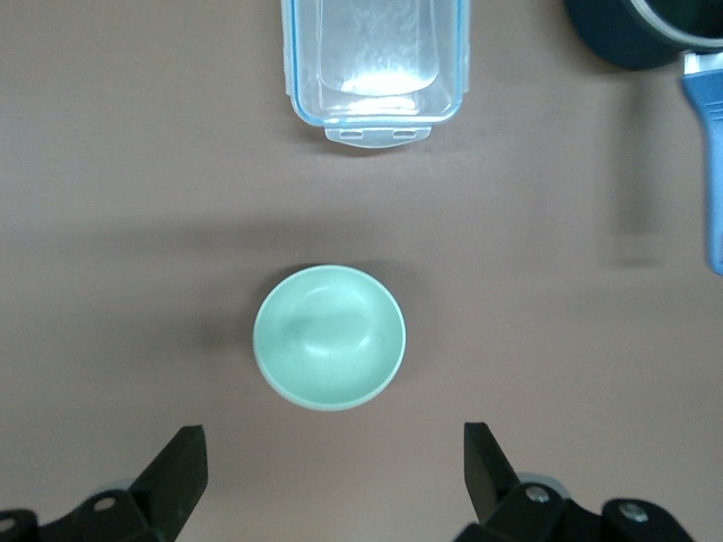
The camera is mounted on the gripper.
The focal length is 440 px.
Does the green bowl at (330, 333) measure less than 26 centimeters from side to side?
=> Yes
